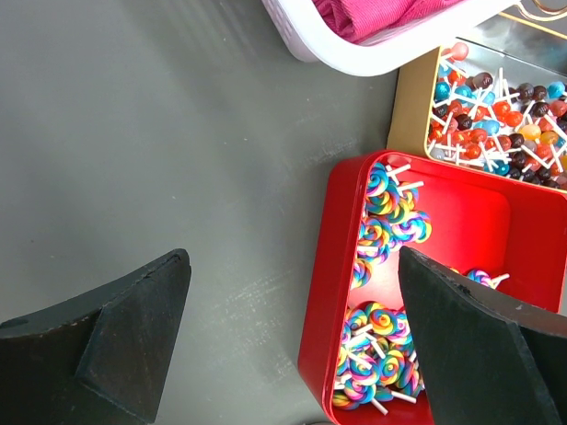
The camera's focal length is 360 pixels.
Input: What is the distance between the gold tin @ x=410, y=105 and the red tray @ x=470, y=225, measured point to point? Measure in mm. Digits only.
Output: 126
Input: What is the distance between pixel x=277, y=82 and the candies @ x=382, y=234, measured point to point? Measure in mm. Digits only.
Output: 137
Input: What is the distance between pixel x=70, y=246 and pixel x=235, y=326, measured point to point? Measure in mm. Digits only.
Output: 122
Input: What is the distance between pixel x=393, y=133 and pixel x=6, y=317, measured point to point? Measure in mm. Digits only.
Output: 293
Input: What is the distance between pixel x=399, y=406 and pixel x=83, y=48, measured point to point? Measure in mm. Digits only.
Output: 334
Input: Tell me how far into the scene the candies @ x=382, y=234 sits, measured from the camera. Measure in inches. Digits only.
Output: 10.6
